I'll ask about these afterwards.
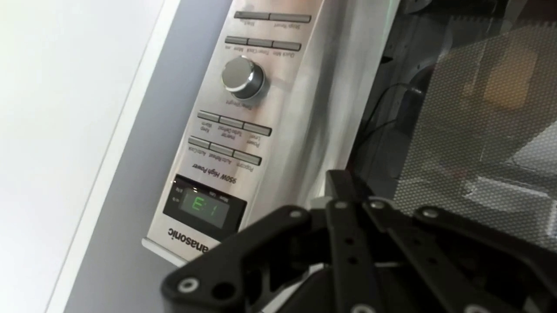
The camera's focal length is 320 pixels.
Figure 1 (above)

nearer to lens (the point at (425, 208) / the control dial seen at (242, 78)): The point at (425, 208)
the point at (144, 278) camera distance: 316 millimetres
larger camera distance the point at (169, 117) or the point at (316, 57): The point at (169, 117)
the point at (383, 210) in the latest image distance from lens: 125 millimetres
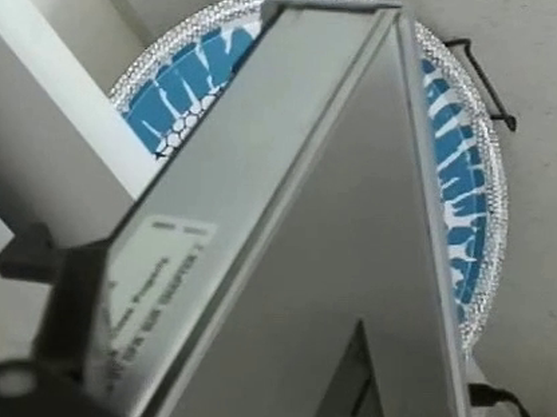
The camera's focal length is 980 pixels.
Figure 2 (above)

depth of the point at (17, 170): 350 millimetres
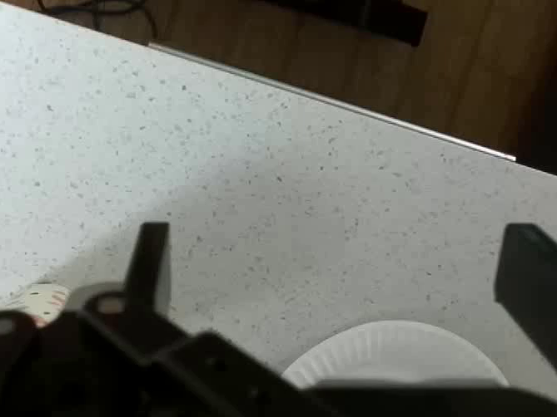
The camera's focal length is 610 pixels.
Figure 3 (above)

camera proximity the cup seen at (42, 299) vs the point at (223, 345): The point at (223, 345)
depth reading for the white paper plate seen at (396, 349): 460 millimetres
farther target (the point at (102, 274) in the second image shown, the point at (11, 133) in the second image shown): The point at (11, 133) in the second image shown
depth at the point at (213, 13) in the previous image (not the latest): 745 millimetres
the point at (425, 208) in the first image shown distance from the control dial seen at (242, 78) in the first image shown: 146 millimetres
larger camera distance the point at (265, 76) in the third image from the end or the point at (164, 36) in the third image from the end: The point at (164, 36) in the third image from the end
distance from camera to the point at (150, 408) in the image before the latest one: 171 millimetres
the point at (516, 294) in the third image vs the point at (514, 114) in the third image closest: The point at (516, 294) in the third image
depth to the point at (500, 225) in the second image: 904 millimetres
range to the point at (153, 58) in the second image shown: 730 millimetres
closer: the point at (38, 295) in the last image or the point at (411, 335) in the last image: The point at (38, 295) in the last image
